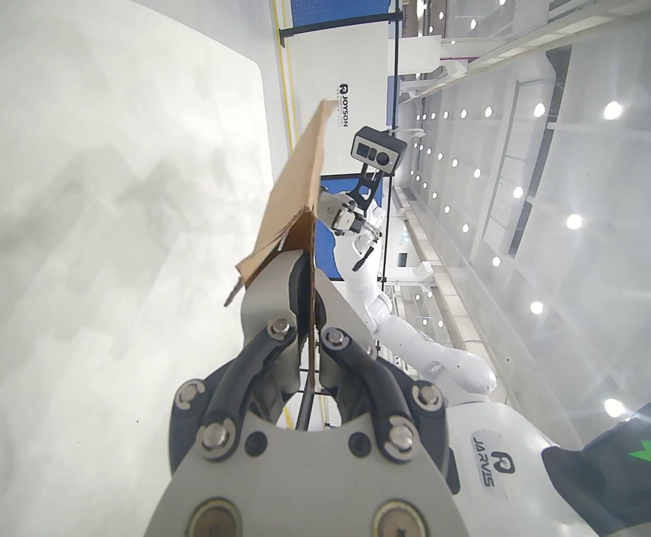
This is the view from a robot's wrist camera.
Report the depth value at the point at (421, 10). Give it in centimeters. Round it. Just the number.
420

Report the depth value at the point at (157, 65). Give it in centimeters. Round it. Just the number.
26

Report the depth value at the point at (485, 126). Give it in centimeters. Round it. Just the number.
456

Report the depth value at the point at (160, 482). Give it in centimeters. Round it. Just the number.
29

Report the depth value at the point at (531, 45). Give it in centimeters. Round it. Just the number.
291

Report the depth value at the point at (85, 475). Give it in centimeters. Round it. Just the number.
20

